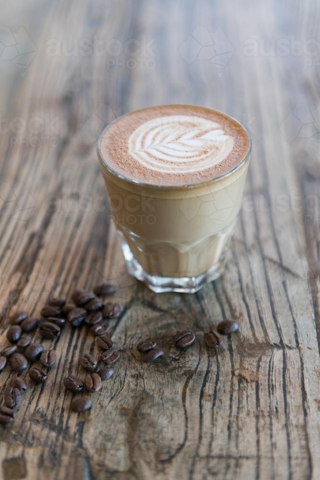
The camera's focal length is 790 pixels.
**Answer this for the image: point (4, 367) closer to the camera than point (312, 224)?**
Yes

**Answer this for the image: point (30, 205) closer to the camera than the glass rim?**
No

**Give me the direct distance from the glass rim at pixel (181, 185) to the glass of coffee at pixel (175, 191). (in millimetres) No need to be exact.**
Approx. 5 mm

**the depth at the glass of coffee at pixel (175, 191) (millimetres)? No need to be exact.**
Approx. 421 mm

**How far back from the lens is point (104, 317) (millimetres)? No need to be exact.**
Approx. 466 mm

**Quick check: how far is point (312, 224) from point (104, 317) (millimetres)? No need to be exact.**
Approx. 154 mm

